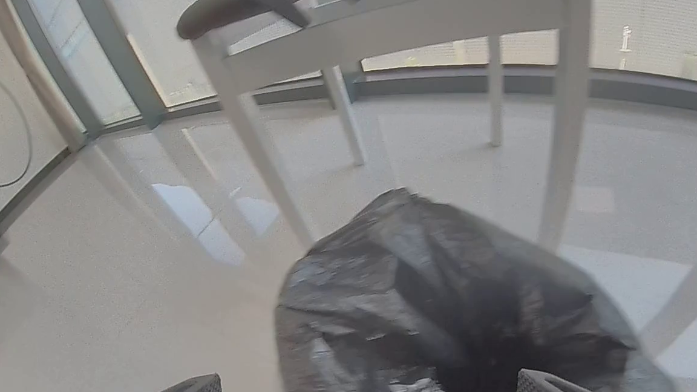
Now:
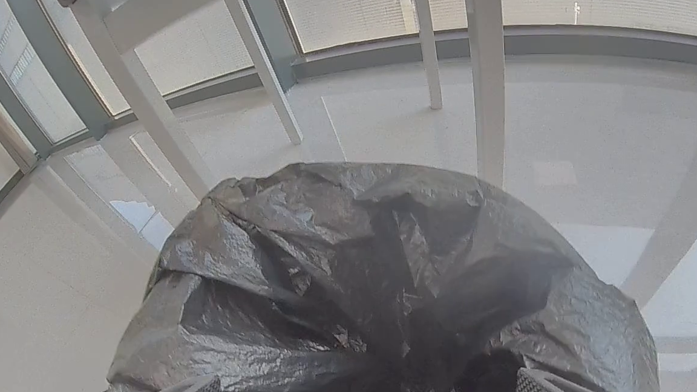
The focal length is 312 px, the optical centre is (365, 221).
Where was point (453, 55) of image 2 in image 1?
[511, 91]
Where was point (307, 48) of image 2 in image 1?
[367, 67]
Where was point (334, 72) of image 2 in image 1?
[395, 93]
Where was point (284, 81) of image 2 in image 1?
[350, 99]
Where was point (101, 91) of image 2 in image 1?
[157, 83]
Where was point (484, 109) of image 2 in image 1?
[555, 179]
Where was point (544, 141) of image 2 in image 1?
[594, 191]
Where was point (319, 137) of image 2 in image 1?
[382, 160]
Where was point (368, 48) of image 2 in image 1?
[430, 73]
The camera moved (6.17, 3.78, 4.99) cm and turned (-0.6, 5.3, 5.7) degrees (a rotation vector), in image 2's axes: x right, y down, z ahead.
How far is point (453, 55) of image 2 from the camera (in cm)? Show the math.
Same point in image 1: (511, 91)
Lens distortion: too large to triangulate
Depth by eye ≈ 81.1 cm
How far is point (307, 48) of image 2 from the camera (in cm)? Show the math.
Same point in image 1: (367, 67)
Lens distortion: too large to triangulate
Depth by eye ≈ 99.1 cm
